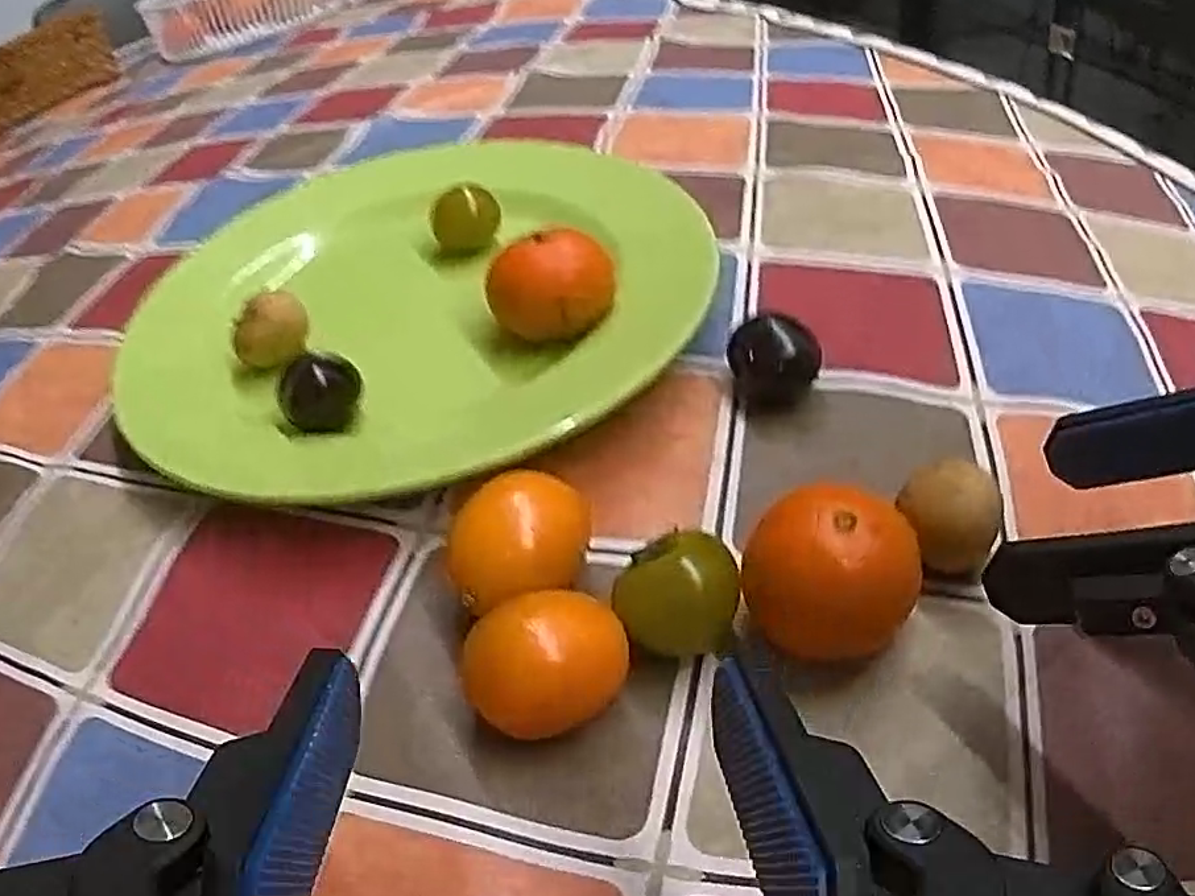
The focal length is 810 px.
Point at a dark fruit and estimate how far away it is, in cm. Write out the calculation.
Location: (776, 359)
Endpoints: (763, 314), (788, 406)
Apparent size = sqrt((788 - 763)^2 + (406 - 314)^2) = 95 px
Physical size ≈ 2.7 cm
Depth = focal length * physical size / apparent size = 810 * 2.7 / 95 = 23.0 cm
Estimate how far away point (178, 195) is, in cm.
43.0
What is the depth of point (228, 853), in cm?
7.5
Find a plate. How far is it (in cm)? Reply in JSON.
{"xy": [460, 401], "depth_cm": 24.4}
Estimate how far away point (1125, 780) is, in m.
0.13
